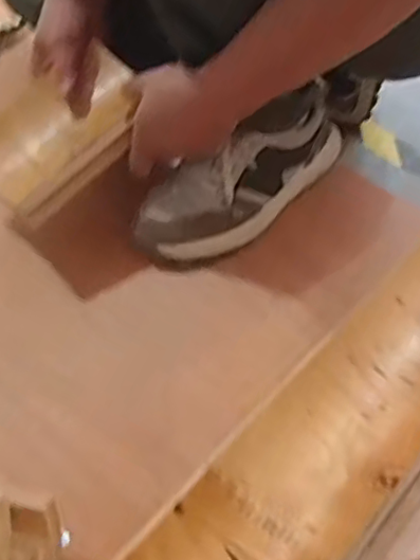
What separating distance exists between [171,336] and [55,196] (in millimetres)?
179

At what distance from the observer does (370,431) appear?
0.57m

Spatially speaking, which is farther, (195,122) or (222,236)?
(222,236)

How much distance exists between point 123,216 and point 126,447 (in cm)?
23.6

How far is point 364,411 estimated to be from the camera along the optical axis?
0.58 meters

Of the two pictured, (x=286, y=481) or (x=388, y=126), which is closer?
(x=286, y=481)

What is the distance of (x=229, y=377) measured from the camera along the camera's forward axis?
0.63 meters

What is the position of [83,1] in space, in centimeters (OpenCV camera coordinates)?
(-13.5, -30.2, 73.8)

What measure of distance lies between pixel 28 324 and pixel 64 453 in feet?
0.50

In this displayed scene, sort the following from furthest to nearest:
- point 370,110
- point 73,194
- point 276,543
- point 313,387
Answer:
1. point 370,110
2. point 73,194
3. point 313,387
4. point 276,543

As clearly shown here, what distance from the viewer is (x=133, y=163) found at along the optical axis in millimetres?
671

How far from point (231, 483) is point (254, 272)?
0.838ft

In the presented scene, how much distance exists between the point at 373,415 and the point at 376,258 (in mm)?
236

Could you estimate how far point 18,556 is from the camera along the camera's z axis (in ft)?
1.57

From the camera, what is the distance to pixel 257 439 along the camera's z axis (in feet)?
1.84

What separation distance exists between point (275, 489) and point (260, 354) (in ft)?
0.48

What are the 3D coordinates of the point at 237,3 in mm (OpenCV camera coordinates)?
(24, -223, 530)

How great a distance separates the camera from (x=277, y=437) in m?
0.56

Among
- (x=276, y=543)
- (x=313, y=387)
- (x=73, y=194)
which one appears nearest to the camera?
(x=276, y=543)

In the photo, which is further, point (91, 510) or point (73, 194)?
point (73, 194)

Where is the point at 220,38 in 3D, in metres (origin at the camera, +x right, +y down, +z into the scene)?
(0.011, -0.208, 0.566)

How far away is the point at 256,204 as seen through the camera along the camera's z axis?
71.1 centimetres

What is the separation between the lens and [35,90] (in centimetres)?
75.3
